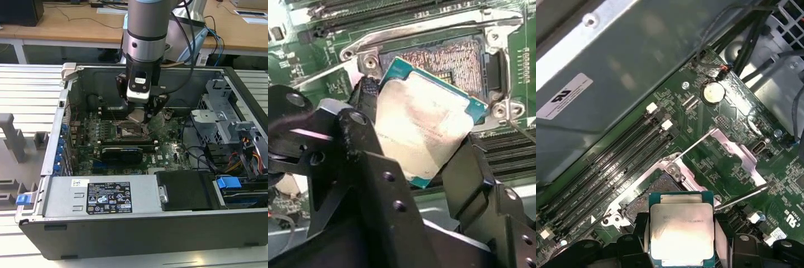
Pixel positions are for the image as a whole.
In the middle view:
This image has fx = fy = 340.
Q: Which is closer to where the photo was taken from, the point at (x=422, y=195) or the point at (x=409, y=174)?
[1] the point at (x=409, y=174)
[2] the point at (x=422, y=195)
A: [1] the point at (x=409, y=174)
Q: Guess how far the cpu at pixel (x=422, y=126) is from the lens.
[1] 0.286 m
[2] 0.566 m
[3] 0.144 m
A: [3] 0.144 m
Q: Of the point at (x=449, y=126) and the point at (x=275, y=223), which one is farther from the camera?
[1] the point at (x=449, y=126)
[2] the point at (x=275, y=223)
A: [2] the point at (x=275, y=223)
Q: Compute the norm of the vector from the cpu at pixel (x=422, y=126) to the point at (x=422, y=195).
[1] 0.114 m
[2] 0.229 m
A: [1] 0.114 m
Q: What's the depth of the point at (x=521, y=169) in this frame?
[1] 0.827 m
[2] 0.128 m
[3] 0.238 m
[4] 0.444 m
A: [3] 0.238 m
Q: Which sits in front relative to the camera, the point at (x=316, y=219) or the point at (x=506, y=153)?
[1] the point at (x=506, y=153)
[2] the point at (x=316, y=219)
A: [2] the point at (x=316, y=219)
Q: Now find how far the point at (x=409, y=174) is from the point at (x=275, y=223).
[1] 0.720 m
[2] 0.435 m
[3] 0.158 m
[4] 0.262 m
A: [3] 0.158 m
